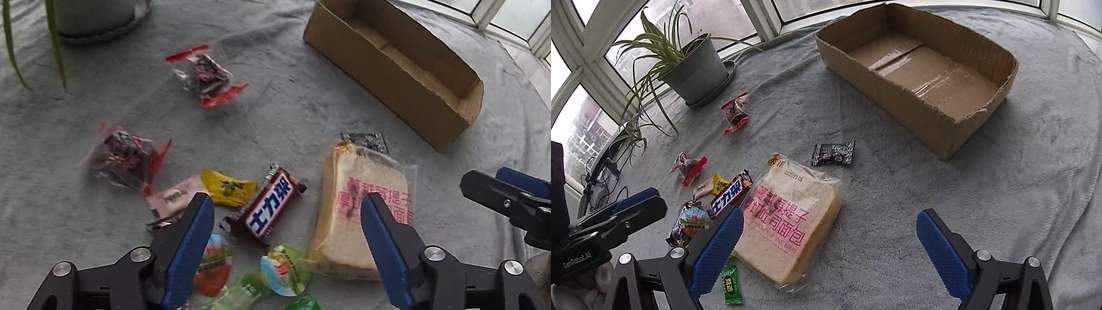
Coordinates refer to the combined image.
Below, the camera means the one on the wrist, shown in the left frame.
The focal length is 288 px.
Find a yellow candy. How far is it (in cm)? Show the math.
Position in the image: (229, 188)
Opposite edges: (222, 206), (231, 176)
Span in pixels = √((231 − 222)² + (206 − 176)²) = 31 px
Physical span ≈ 2.5 cm
Distance from the camera = focal length × physical span / span in pixels = 288 × 2.5 / 31 = 23.2 cm
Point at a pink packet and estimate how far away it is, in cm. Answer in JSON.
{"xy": [172, 200], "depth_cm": 20.3}
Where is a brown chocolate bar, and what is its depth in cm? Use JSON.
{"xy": [271, 204], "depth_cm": 21.2}
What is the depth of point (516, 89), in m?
0.590
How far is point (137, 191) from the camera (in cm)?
20.2
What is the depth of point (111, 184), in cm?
19.6
